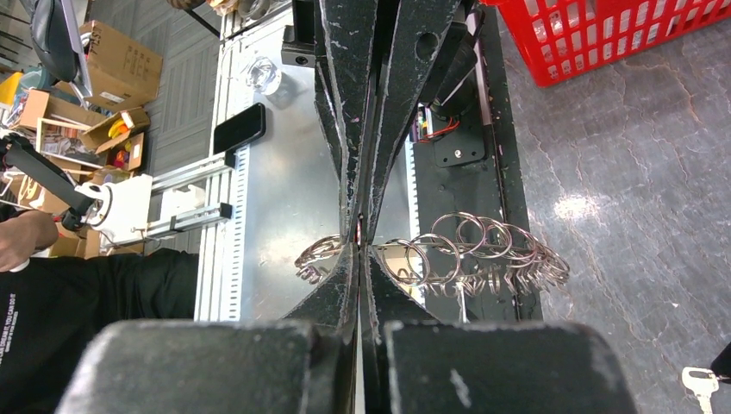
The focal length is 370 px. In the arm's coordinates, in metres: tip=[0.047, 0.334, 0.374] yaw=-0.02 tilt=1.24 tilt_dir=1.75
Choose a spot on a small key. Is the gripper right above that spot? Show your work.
Small key: pixel (699, 379)
Where the gripper would land: (506, 299)
Offset right in the image ≈ 0.166 m
Offset up in the image ≈ -0.081 m
Image right, in the arm's axes = (cos(yaw), sin(yaw)) = (cos(-0.02), sin(-0.02)) = (1.000, -0.020)
Image up, in the arm's axes = (-sin(yaw), cos(yaw)) = (0.020, 1.000)
Move = offset right × image right + offset up × image up = 0.166 × (1.000, -0.020) + (-0.081) × (0.020, 1.000) = (0.164, -0.084) m
New position = tip + move = (0.047, 0.334) + (0.164, -0.084) = (0.211, 0.250) m
Length of the move = √(0.164² + (-0.084)²) = 0.184 m
Lined up (within 0.02 m)? 0.184 ≥ 0.02, so no
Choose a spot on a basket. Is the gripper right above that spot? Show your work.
Basket: pixel (617, 28)
Where the gripper would land: (506, 299)
Offset right in the image ≈ 0.156 m
Offset up in the image ≈ 0.261 m
Image right, in the arm's axes = (cos(yaw), sin(yaw)) = (cos(-0.02), sin(-0.02)) = (1.000, -0.020)
Image up, in the arm's axes = (-sin(yaw), cos(yaw)) = (0.020, 1.000)
Move = offset right × image right + offset up × image up = 0.156 × (1.000, -0.020) + 0.261 × (0.020, 1.000) = (0.161, 0.258) m
New position = tip + move = (0.047, 0.334) + (0.161, 0.258) = (0.208, 0.592) m
Length of the move = √(0.161² + 0.258²) = 0.304 m
Lined up (within 0.02 m)? 0.304 ≥ 0.02, so no
